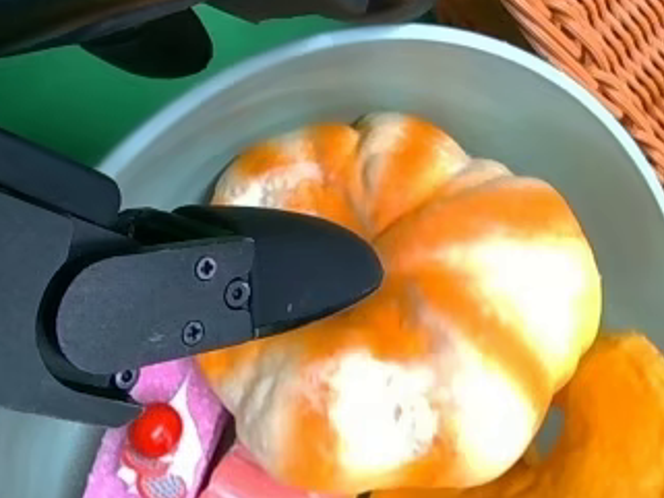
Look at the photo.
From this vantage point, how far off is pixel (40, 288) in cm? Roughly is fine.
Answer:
11 centimetres
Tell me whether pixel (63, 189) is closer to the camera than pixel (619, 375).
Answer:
yes
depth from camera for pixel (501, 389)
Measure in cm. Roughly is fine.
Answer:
18 centimetres
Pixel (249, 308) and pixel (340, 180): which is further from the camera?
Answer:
pixel (340, 180)
